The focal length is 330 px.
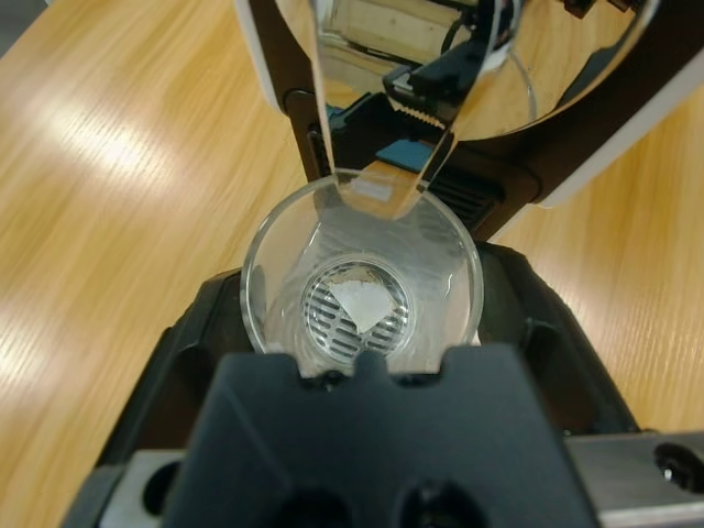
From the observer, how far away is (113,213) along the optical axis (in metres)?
0.22

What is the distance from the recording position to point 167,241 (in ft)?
0.71

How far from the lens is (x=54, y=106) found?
0.799 feet

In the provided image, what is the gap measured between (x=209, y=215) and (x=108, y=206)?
7.1cm

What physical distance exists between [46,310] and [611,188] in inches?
15.47

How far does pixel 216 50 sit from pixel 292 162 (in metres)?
0.12

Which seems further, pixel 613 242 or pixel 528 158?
pixel 613 242

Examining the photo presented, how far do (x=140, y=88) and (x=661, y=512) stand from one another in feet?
1.14

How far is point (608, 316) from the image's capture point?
0.695 ft

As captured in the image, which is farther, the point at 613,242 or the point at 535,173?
the point at 613,242

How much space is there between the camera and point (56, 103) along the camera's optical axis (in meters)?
0.24

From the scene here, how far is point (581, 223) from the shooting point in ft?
0.75

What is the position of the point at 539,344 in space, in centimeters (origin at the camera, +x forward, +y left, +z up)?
(7.9, -4.3, -1.4)

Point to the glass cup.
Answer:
[364, 279]

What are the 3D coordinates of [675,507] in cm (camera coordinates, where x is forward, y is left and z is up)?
(4.1, -4.2, -3.0)

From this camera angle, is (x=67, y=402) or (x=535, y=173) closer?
(x=535, y=173)

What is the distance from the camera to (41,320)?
0.20 m

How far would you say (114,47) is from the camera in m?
0.26
